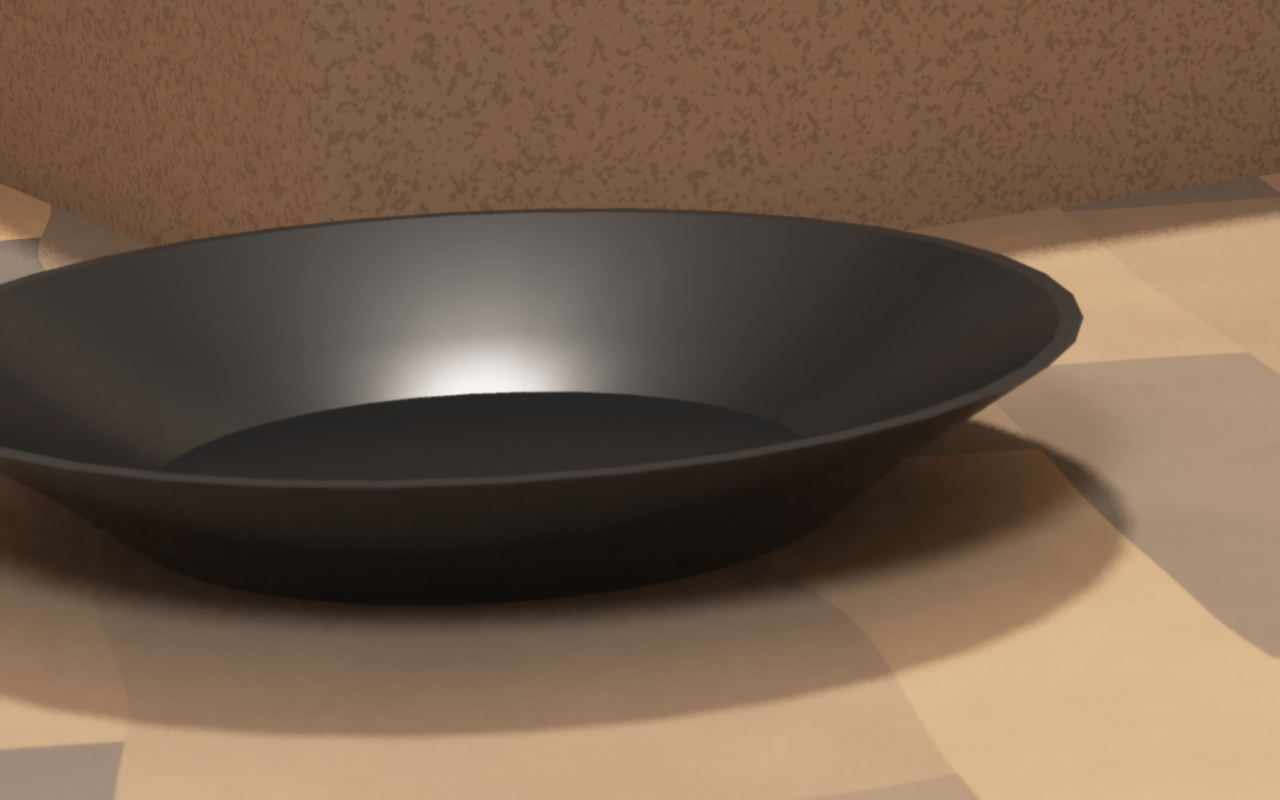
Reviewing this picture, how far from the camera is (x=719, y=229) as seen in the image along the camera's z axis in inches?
24.24

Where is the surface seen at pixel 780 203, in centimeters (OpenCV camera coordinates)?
(2.4, -3.4, 70.6)

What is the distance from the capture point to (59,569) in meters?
0.532

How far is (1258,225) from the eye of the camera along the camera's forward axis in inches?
28.05

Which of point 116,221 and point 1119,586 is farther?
point 116,221

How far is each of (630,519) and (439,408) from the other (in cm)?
10.5

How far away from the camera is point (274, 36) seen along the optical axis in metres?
0.669

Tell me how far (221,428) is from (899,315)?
0.320 feet

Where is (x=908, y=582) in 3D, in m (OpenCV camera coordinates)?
(0.033, 0.023, 0.511)

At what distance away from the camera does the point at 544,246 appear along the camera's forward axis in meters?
0.621

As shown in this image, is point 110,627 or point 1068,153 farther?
point 1068,153

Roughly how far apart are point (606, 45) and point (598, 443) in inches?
5.24

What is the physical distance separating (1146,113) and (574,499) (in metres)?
0.285

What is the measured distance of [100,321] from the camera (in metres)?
0.591

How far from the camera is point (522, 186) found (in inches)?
26.82

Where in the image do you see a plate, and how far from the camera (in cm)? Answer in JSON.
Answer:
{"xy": [502, 393], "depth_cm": 59.8}

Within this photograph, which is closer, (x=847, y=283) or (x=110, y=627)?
(x=110, y=627)

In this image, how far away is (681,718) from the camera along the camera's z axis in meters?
0.462
